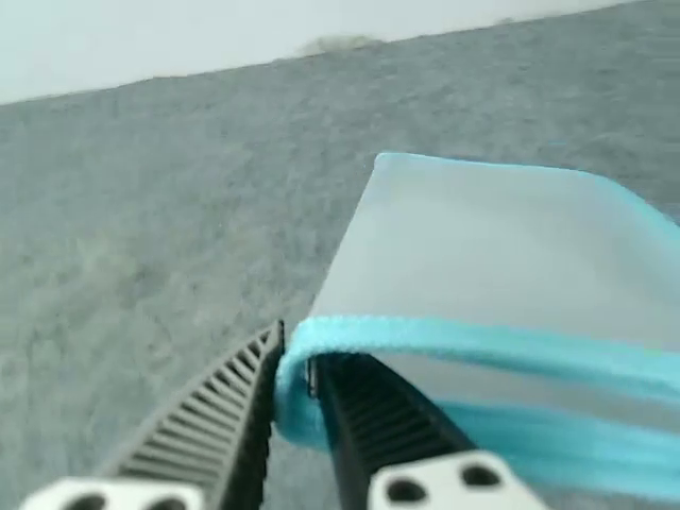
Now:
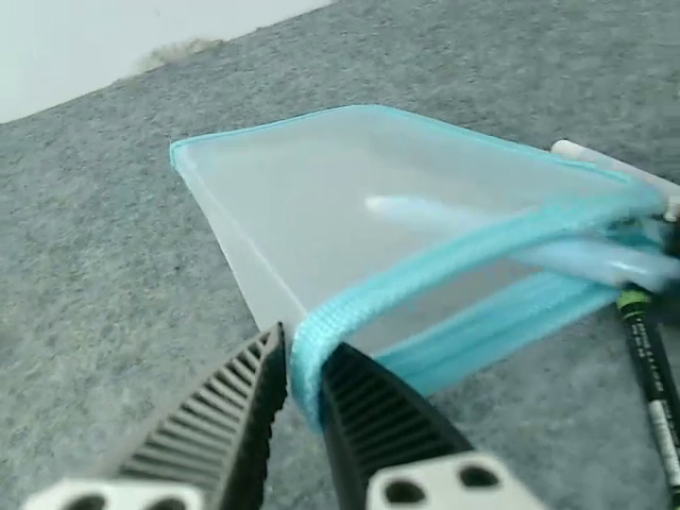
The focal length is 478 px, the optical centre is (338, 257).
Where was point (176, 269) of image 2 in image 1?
[316, 250]
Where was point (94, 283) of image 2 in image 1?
[238, 245]
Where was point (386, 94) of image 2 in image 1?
[544, 127]
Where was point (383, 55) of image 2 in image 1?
[545, 88]
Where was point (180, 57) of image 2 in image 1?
[340, 50]
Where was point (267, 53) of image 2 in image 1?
[426, 62]
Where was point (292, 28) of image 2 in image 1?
[455, 42]
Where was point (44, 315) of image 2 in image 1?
[189, 261]
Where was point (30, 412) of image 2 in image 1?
[166, 349]
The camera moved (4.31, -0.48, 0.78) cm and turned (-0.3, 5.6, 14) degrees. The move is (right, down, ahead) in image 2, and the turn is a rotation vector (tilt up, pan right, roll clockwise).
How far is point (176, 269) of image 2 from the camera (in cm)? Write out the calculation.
In image 1: (316, 250)
Lens distortion: small
Without the rotation = (316, 250) rotated by (0.3, -5.6, -14) degrees = (268, 259)
Shift in x = 268 − 176 = 92 px
Pixels from centre = 268 − 338 = -70 px
Depth = (focal length × move right − pixels from centre × move ahead) / shift = (478 × 4.31 − (-70) × 0.78) / 92 = (2060.18 − (-54.6)) / 92 = 2114.78 / 92 = 23.0 cm
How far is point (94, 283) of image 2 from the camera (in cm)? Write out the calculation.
In image 1: (238, 245)
Lens distortion: small
Without the rotation = (238, 245) rotated by (0.3, -5.6, -14) degrees = (188, 273)
Shift in x = 188 − 94 = 94 px
Pixels from centre = 188 − 338 = -150 px
Depth = (focal length × move right − pixels from centre × move ahead) / shift = (478 × 4.31 − (-150) × 0.78) / 94 = (2060.18 − (-117)) / 94 = 2177.18 / 94 = 23.2 cm
